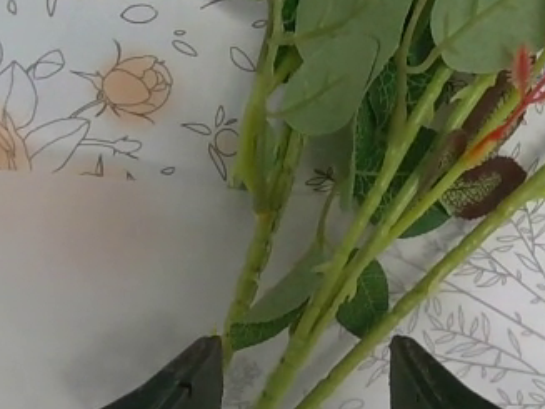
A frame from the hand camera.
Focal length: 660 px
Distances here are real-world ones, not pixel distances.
* **spatial distance the point at [107, 247] to the point at [539, 346]:** 134 millimeters
* **spatial distance the point at [77, 244] to the point at [490, 207]:** 120 millimeters
* **spatial distance the point at [4, 306] to the point at [89, 144]:** 52 millimeters
* **the point at [89, 144] distance from lens:** 190 millimeters
